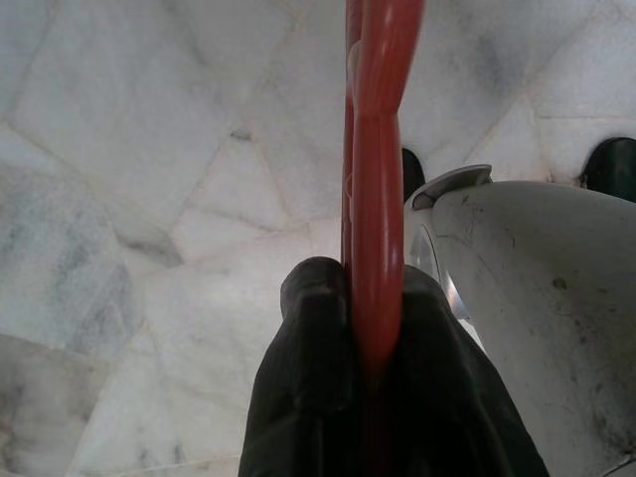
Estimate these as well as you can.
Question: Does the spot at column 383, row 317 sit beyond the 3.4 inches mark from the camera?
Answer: No

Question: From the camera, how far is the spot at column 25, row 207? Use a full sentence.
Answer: As far as I can tell, the spot at column 25, row 207 is 27.8 inches from the camera.

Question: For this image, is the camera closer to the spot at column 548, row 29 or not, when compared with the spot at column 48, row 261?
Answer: Yes

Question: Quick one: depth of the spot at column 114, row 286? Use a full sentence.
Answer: In this image, the depth of the spot at column 114, row 286 is roughly 28.3 inches.

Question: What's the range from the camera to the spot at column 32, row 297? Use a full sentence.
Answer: From the lens, the spot at column 32, row 297 is about 29.5 inches away.

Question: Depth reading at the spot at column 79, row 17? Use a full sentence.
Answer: From the viewpoint of this photo, the spot at column 79, row 17 is 24.3 inches away.

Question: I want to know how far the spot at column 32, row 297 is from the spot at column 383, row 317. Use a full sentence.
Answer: The estimated distance from the spot at column 383, row 317 to the spot at column 32, row 297 is 34.9 inches.

